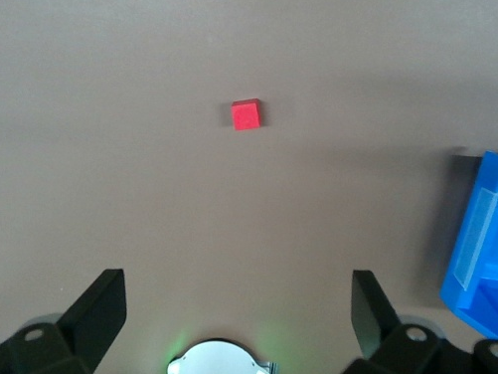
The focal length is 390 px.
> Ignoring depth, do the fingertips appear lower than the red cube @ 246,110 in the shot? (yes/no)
Yes.
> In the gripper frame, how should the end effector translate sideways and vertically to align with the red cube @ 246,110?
Left 14 mm, then up 83 mm.
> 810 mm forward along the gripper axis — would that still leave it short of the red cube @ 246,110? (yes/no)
No.
